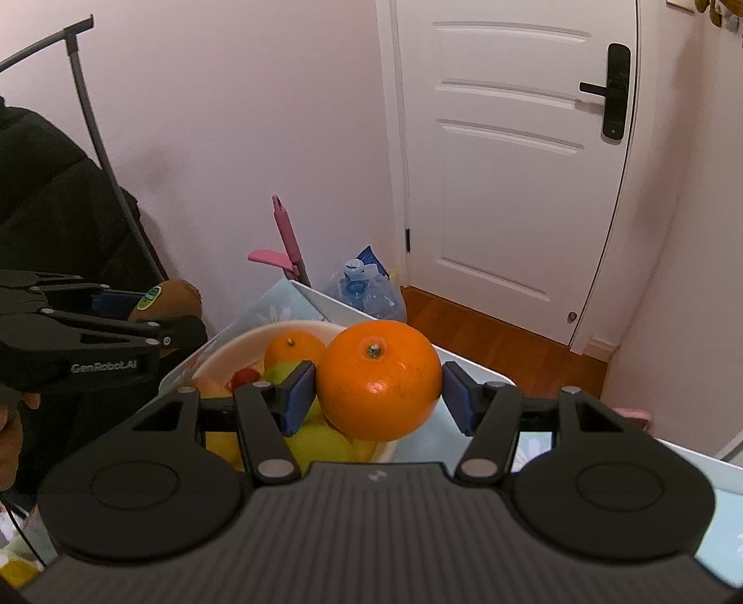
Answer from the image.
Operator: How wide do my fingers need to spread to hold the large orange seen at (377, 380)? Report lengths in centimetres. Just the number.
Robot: 4.8
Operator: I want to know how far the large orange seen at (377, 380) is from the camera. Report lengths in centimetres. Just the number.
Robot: 11.9
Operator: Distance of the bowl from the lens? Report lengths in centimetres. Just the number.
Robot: 32.7
